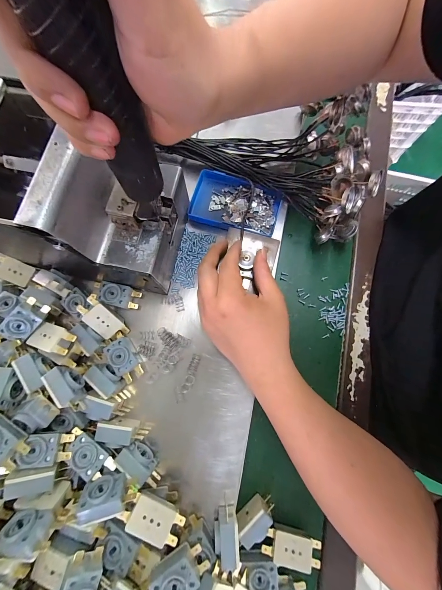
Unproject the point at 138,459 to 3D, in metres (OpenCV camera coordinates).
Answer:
(-0.083, 0.165, 0.242)

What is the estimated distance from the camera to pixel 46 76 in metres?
0.103

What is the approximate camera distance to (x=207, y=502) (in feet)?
0.840

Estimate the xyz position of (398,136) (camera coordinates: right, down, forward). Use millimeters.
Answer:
(832, -746, 1132)

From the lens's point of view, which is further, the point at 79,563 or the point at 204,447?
the point at 204,447

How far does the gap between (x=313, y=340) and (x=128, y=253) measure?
243 millimetres

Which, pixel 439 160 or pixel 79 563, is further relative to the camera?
pixel 439 160

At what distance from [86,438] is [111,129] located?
0.888 feet

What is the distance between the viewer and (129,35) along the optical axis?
9.8cm

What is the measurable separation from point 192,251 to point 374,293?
243 millimetres

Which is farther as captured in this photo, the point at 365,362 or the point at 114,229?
the point at 365,362

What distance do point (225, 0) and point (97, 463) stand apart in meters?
0.732

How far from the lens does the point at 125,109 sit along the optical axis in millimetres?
126

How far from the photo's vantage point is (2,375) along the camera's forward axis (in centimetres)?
23.4

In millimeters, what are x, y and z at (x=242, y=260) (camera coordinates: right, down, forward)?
(24, -38, 265)

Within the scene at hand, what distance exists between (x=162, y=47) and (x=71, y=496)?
348 millimetres

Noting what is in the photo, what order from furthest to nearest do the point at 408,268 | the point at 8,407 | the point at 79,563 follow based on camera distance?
the point at 408,268, the point at 8,407, the point at 79,563

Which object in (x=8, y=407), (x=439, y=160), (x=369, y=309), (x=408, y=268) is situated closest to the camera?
(x=8, y=407)

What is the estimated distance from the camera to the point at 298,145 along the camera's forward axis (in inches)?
12.68

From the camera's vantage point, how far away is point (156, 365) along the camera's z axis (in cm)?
28.4

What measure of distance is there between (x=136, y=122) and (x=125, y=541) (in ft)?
1.077

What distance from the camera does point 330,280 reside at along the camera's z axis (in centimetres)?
32.6

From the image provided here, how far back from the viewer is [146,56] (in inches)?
4.08
